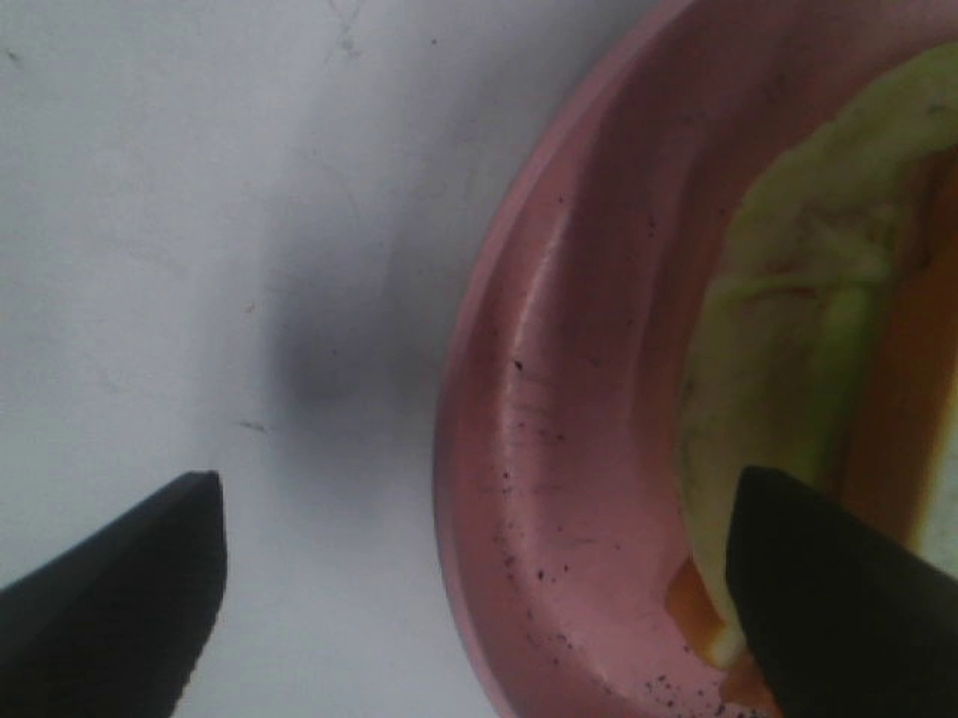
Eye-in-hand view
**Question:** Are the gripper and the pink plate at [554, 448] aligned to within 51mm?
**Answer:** Yes.

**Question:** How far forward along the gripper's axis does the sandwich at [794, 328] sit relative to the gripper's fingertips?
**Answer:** Around 2.5cm forward.

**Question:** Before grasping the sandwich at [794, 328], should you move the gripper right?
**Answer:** Yes.

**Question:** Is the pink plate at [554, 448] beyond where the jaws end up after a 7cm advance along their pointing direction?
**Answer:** No.

